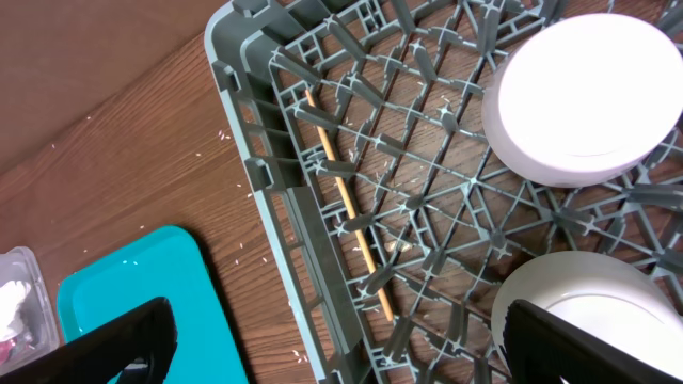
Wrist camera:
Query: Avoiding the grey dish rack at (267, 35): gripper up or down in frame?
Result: Down.
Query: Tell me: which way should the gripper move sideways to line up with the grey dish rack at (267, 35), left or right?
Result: Left.
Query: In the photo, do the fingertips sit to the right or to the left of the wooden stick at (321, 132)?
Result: Right.
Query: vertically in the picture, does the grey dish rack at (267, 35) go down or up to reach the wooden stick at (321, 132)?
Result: Down.
